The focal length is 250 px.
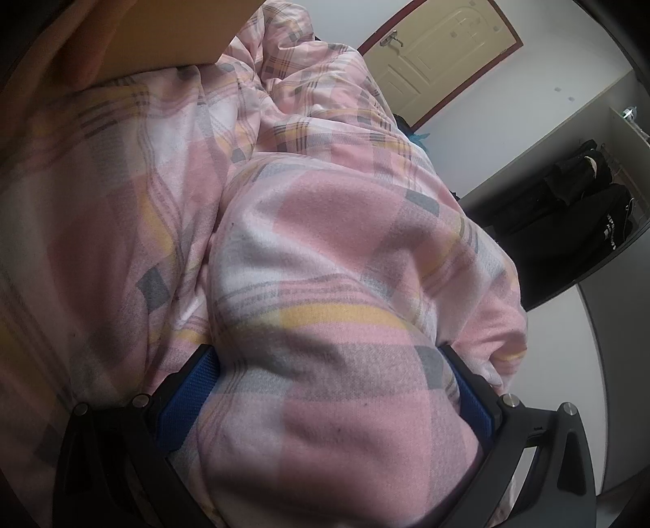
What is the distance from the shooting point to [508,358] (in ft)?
0.331

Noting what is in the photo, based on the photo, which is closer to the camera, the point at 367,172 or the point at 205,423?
the point at 205,423

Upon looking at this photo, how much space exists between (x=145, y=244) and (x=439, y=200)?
0.682ft

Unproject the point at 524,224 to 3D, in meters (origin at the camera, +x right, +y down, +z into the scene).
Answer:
(0.820, -0.218, 0.759)

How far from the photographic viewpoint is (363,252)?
3.47 inches

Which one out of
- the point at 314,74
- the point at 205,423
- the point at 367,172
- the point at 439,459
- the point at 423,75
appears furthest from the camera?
the point at 423,75

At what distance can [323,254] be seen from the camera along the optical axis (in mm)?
85

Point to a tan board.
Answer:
[175,32]

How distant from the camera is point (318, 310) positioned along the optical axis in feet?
0.231

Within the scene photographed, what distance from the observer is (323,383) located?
63 mm

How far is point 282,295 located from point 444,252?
6.4 centimetres

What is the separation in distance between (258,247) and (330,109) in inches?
9.83

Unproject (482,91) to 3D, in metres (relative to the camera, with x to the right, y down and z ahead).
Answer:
(1.366, -1.589, 1.355)

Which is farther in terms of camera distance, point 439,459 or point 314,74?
point 314,74

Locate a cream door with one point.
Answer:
(442, 53)

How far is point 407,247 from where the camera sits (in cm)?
9.0

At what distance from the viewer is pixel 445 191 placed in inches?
7.51

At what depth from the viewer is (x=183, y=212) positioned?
0.095 metres

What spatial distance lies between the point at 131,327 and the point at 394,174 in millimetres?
193
